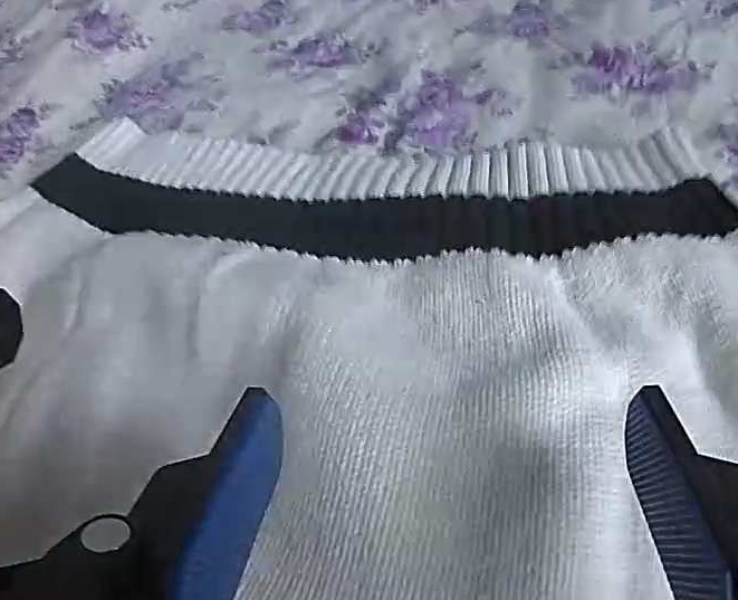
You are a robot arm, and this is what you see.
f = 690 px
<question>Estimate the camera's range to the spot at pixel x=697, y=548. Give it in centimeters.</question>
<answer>8.0 cm</answer>
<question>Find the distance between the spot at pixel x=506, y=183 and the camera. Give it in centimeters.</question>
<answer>21.0 cm</answer>
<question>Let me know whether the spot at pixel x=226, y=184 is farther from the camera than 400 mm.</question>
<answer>No</answer>
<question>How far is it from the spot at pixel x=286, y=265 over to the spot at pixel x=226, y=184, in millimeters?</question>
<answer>59 mm</answer>
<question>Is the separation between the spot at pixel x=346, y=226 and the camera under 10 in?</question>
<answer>Yes</answer>
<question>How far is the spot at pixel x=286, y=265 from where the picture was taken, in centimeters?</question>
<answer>20.2 cm</answer>
